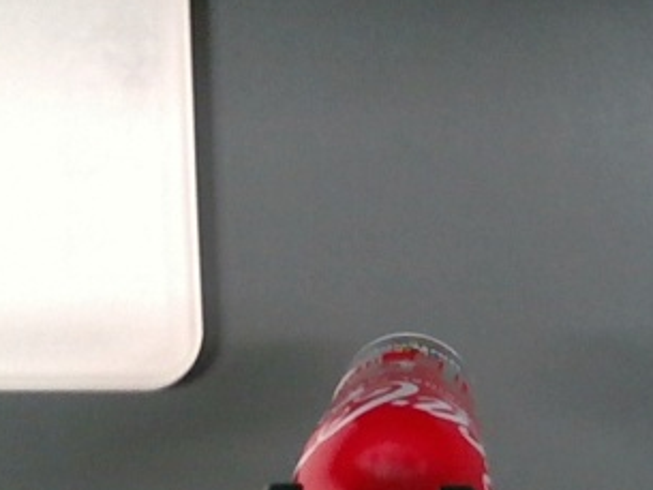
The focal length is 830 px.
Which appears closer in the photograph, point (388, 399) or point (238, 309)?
point (388, 399)

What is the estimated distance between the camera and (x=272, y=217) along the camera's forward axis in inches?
18.90

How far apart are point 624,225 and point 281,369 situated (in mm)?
217

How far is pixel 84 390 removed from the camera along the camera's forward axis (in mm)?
504

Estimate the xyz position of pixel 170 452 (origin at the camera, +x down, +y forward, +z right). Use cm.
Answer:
(12.5, 50.6, -9.3)

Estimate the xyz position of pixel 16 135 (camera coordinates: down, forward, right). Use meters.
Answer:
(-0.062, 0.487, -0.175)

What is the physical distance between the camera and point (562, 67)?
0.45 meters

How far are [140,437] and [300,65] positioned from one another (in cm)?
24.0

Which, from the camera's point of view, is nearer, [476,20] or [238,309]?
[476,20]

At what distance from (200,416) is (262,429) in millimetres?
38

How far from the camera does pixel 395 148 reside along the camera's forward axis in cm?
46.8

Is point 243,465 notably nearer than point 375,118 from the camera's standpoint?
No

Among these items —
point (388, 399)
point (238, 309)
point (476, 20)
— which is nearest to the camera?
point (388, 399)

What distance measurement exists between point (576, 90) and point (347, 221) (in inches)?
5.89

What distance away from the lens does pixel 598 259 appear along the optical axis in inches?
18.35

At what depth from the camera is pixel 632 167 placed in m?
0.46

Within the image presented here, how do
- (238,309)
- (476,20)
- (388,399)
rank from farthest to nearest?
(238,309) > (476,20) > (388,399)

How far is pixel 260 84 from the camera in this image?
0.47 metres

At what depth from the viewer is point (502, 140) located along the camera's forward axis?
46.2 cm

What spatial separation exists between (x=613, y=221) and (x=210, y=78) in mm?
243

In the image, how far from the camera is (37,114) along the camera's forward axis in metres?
0.48

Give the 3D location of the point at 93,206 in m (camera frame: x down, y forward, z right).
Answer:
(-0.022, 0.488, -0.132)

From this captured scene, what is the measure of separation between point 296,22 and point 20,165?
17.8cm
